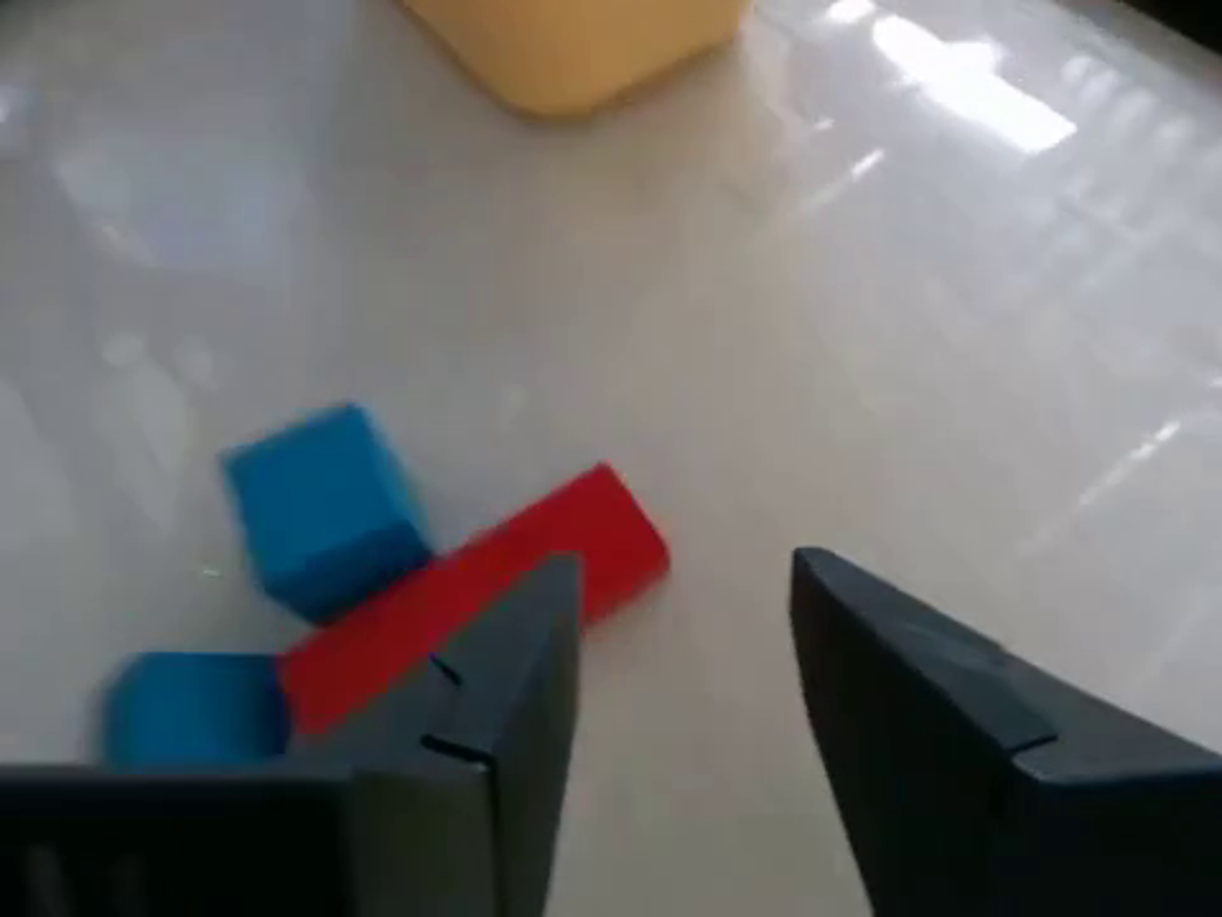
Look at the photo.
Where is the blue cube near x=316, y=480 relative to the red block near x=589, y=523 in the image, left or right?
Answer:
left
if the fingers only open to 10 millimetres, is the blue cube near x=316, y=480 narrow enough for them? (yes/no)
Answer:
no
